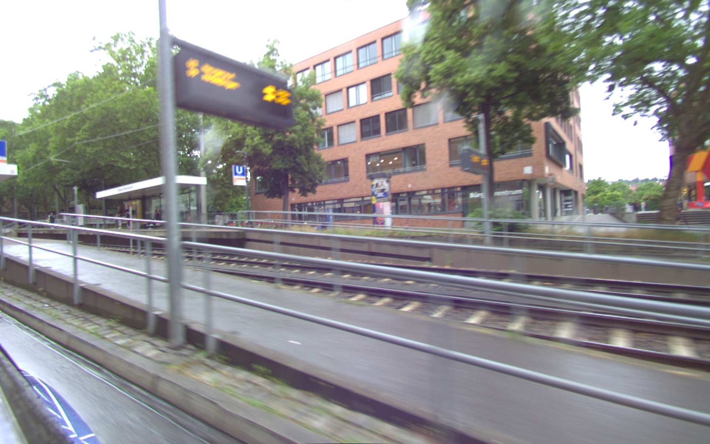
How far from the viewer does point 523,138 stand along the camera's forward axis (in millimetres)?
18558

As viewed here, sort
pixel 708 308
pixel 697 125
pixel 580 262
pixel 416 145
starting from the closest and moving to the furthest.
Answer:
1. pixel 708 308
2. pixel 580 262
3. pixel 697 125
4. pixel 416 145

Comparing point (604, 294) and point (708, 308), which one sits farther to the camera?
point (604, 294)

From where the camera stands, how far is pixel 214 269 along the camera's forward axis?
41.6ft

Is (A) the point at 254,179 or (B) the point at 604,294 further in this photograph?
(A) the point at 254,179

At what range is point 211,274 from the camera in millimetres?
11550

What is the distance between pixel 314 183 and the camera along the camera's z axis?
29.2m

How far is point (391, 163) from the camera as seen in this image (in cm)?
3917

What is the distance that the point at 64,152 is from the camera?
3152cm

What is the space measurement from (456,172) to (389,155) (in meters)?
7.66

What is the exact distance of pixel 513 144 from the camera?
1919 centimetres

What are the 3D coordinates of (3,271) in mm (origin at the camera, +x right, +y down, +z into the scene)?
(-8105, 1143, 8628)

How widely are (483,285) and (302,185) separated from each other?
2076 cm

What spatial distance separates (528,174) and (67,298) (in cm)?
2639

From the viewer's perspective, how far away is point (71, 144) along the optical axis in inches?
1251

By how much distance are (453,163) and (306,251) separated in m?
18.1

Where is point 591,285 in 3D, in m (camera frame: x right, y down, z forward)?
(5.40, 1.41, 8.24)

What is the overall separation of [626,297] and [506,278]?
9.33 ft

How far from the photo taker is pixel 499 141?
756 inches

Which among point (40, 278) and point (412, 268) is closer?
point (40, 278)

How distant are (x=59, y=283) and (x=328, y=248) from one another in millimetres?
9178

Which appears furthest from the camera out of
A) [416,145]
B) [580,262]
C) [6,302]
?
[416,145]

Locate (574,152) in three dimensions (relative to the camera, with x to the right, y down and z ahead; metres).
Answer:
(25.19, -7.42, 41.37)
